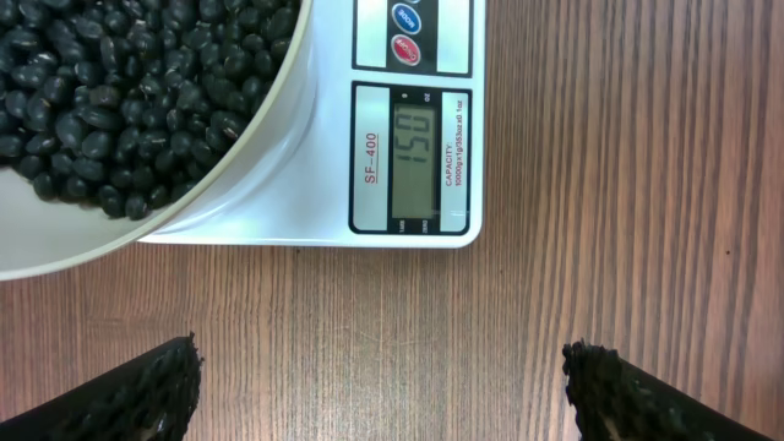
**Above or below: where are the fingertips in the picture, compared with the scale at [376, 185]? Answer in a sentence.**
In the picture, the fingertips are below the scale at [376, 185].

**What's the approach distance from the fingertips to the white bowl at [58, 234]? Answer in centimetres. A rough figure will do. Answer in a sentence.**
The approach-axis offset between the TCP and the white bowl at [58, 234] is 4 centimetres.

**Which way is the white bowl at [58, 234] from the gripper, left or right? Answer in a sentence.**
To center on the white bowl at [58, 234], the arm must translate left.

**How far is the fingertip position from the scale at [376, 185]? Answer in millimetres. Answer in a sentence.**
Measured from the fingertips, the scale at [376, 185] is 97 millimetres away.

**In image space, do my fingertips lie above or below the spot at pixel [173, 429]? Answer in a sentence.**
In the photo, the fingertips are above the spot at pixel [173, 429].

